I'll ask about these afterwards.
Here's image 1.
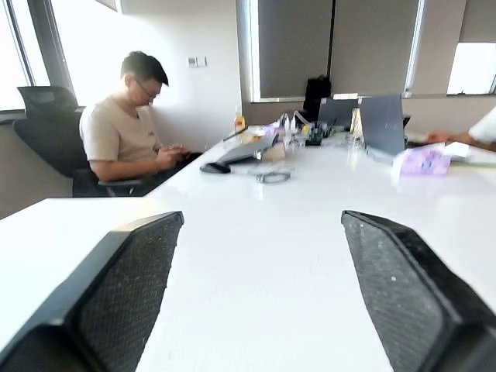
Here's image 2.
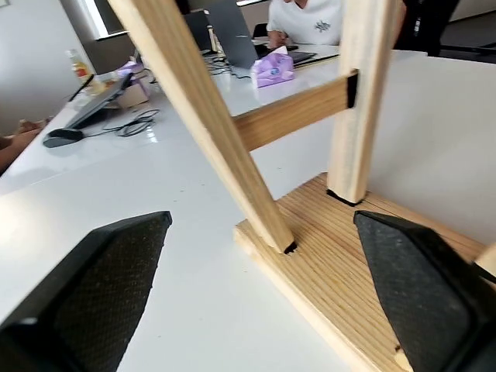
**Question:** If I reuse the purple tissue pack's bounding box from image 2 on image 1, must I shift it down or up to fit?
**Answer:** down

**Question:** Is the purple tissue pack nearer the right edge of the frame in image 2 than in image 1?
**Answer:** no

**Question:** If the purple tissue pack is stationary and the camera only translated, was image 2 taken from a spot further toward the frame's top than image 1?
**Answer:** no

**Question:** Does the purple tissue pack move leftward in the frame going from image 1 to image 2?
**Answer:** yes

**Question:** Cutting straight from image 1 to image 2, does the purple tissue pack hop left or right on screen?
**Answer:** left

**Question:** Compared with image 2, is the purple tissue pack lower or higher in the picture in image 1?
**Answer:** lower

